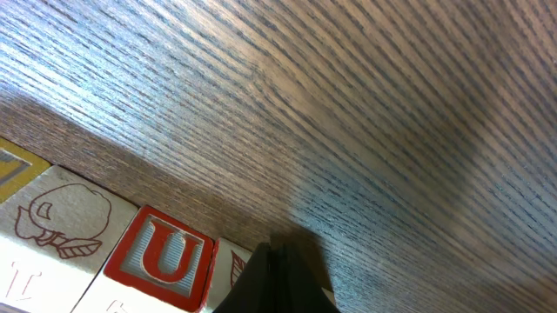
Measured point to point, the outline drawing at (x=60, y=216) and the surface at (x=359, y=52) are 9.7cm apart.
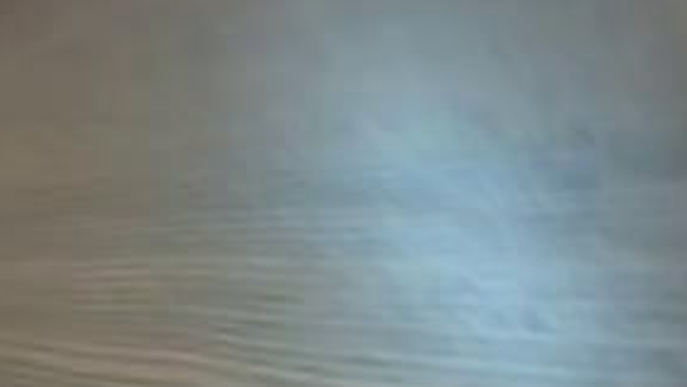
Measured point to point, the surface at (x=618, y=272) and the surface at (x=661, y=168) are 1.8cm apart.
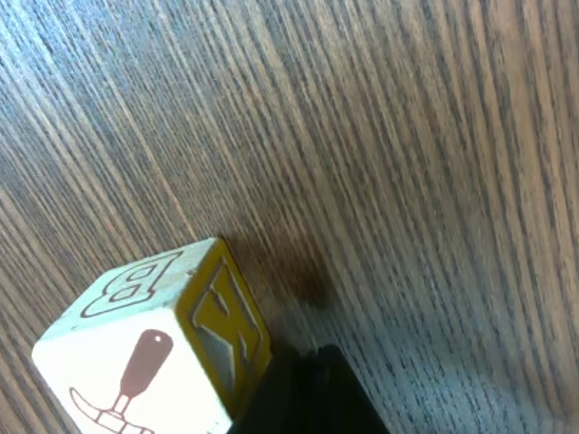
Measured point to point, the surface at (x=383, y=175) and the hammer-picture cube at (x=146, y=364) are 5.7cm apart.
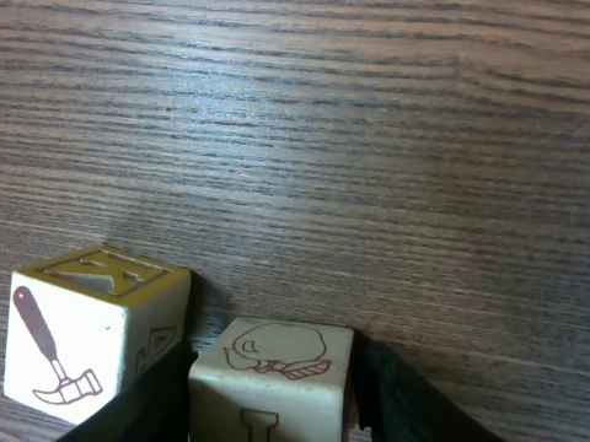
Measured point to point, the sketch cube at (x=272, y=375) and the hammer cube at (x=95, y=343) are 3.7cm apart.
